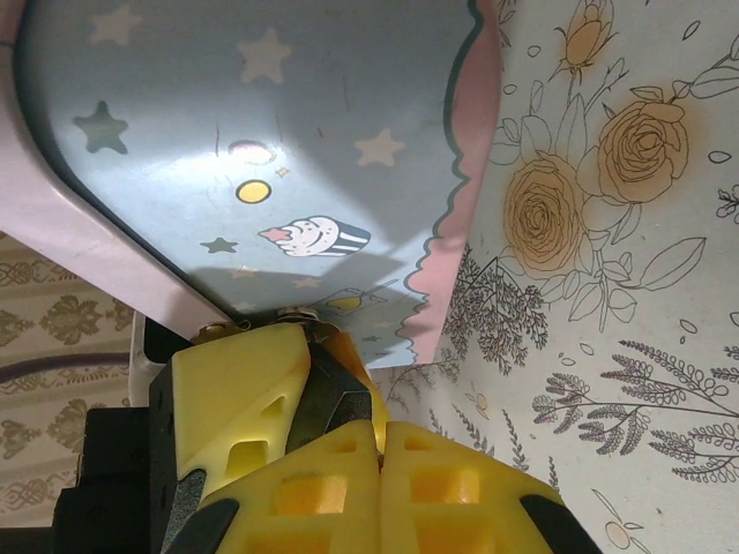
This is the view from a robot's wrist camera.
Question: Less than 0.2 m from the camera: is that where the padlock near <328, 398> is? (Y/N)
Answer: Y.

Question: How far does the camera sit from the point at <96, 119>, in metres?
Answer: The depth is 0.059 m.

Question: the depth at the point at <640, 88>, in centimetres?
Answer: Approximately 11.5 cm.

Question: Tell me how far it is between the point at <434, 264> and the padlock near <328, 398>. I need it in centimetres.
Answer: Close to 3.9 cm.

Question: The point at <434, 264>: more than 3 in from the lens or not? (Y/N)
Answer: Y.

